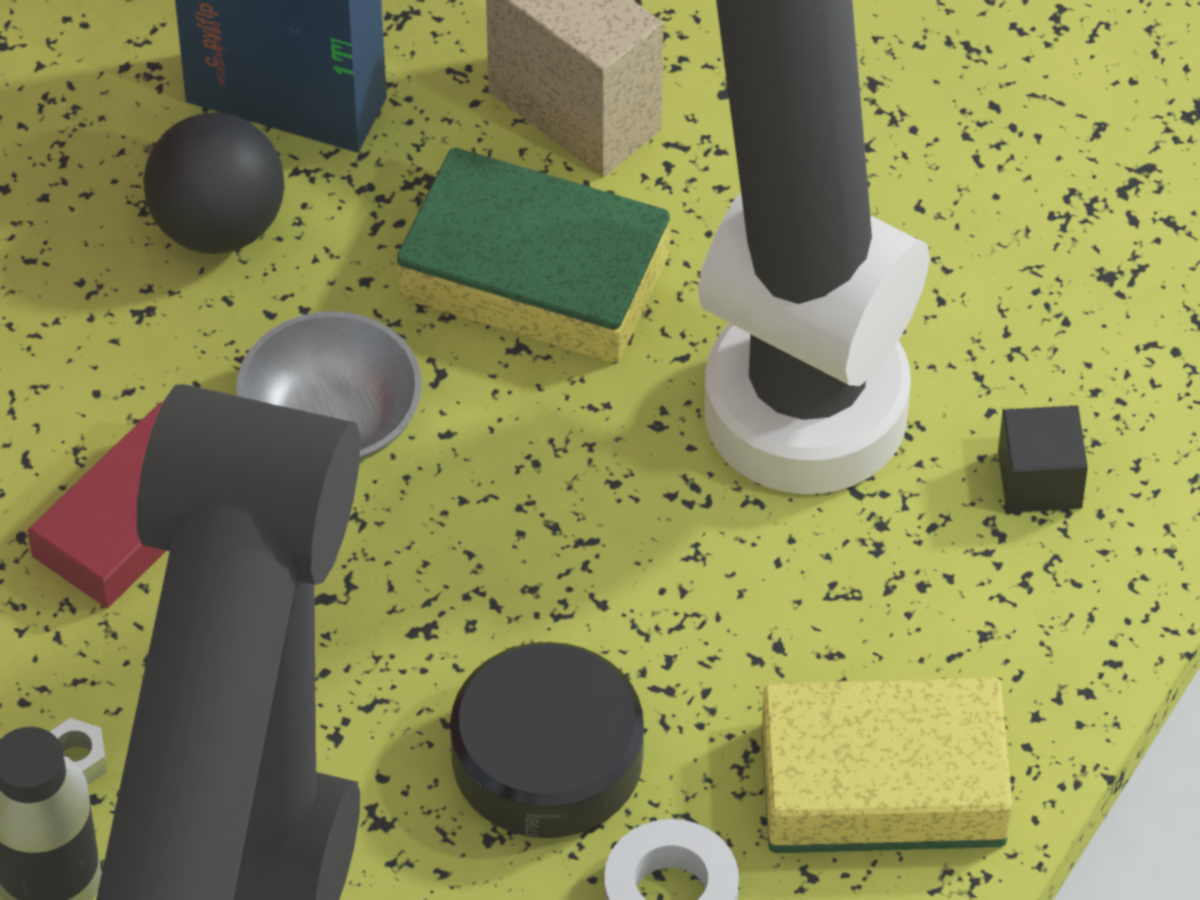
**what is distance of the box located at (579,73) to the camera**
Roughly 2.35 m.

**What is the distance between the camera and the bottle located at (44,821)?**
Roughly 2.10 m.

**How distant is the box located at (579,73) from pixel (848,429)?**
Roughly 0.22 m.

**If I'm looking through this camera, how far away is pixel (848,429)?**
Roughly 2.27 m.

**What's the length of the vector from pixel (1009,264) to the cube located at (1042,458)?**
Roughly 0.14 m.

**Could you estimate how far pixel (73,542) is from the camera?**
Roughly 2.24 m.

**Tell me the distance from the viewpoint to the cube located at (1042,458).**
Roughly 2.26 m.

